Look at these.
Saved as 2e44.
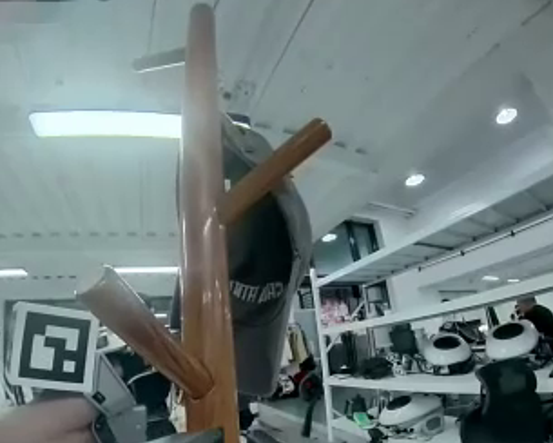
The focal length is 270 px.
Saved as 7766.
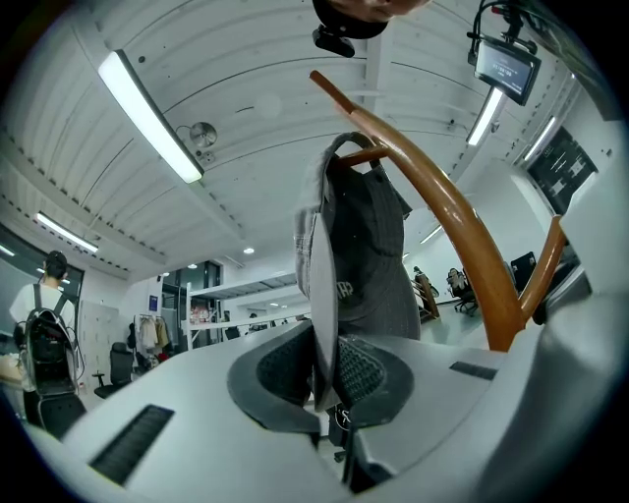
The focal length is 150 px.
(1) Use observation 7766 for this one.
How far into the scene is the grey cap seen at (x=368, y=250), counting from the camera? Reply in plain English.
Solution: Measured from the camera, the grey cap seen at (x=368, y=250) is 0.5ft away.
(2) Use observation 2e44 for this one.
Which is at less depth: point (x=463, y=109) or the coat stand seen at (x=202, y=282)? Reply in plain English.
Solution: Comparing point (x=463, y=109) with the coat stand seen at (x=202, y=282), the nearer to the camera is the coat stand seen at (x=202, y=282).
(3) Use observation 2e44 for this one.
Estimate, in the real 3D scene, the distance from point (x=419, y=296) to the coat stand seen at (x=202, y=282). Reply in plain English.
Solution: As the crow flies, point (x=419, y=296) to the coat stand seen at (x=202, y=282) is 27.0ft.
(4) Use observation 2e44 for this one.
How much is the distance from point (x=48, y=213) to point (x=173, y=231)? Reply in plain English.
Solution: Taking depth into account, point (x=48, y=213) and point (x=173, y=231) are 5.0ft apart.
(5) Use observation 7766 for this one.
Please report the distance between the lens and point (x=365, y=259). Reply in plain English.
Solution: The distance from the camera to point (x=365, y=259) is 0.5ft.
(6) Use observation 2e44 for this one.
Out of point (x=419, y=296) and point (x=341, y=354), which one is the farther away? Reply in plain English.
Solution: Of point (x=419, y=296) and point (x=341, y=354), the more remote from the camera is point (x=419, y=296).
